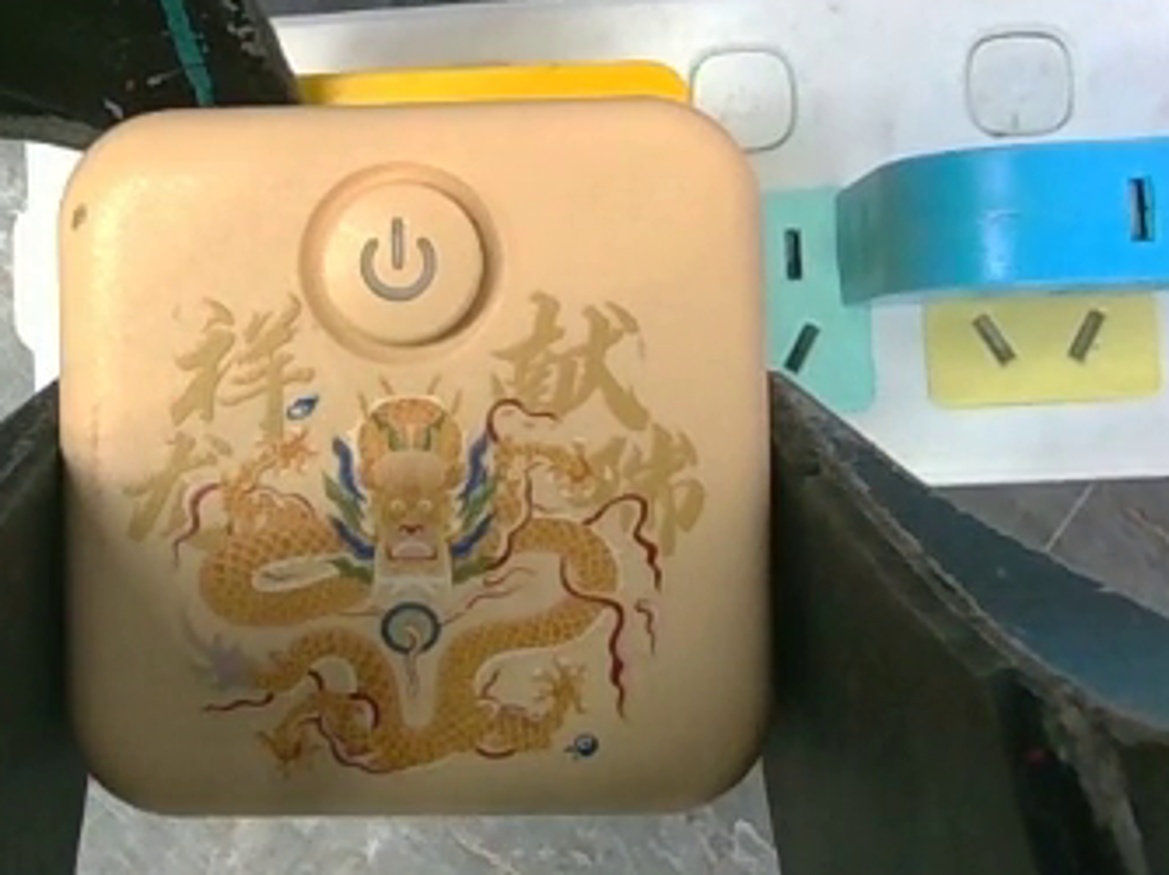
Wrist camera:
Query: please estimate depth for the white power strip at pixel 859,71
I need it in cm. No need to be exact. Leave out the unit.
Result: 23
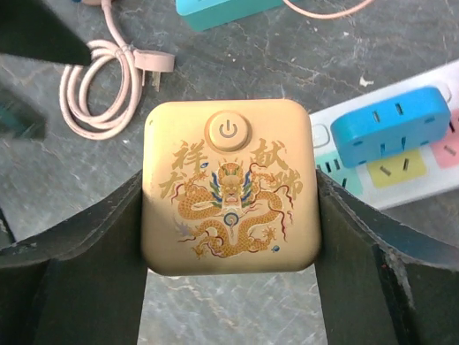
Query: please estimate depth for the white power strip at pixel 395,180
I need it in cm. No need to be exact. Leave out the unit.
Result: 25
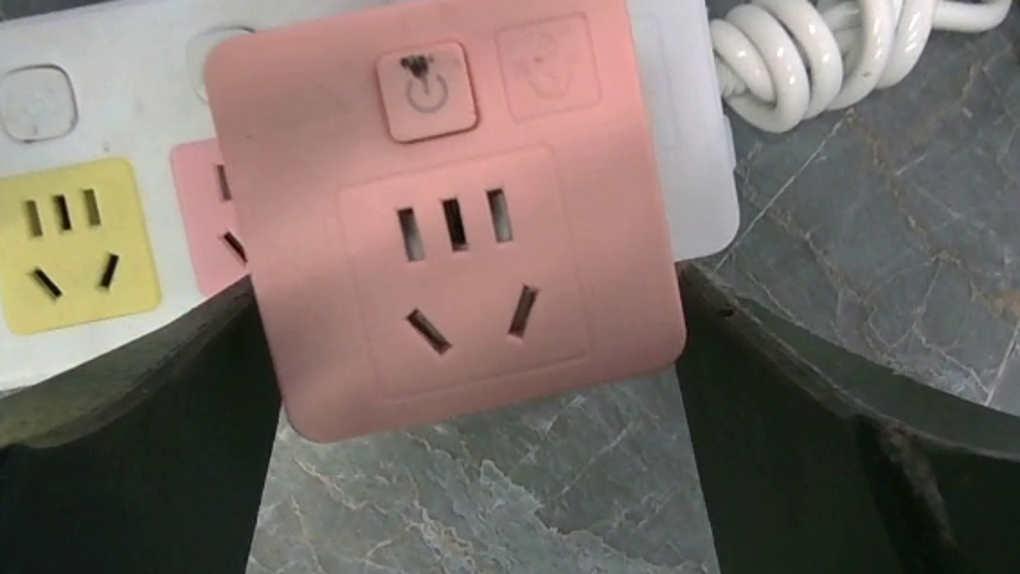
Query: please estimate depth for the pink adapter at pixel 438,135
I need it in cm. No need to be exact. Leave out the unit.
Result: 11
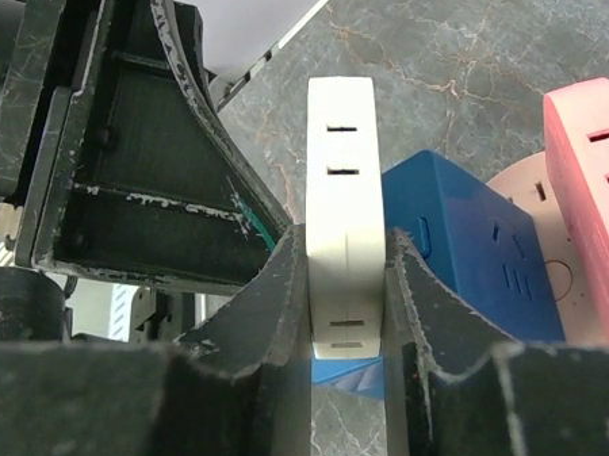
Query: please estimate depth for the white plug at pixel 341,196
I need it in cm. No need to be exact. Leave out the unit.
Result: 13
